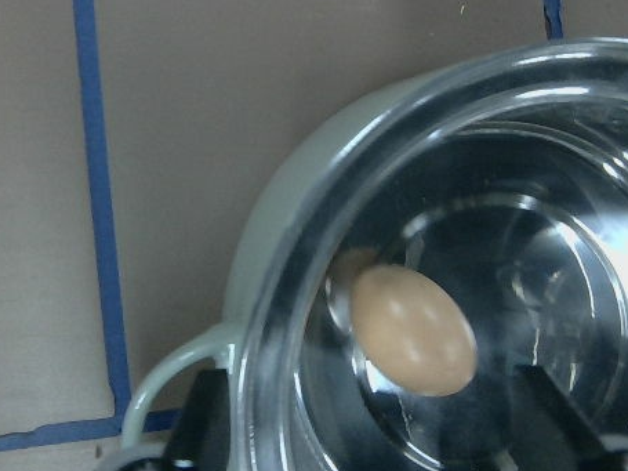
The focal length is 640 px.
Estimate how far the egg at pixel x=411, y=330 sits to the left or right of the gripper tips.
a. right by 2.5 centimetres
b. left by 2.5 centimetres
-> a. right by 2.5 centimetres
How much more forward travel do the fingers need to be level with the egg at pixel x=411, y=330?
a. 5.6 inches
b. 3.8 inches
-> b. 3.8 inches
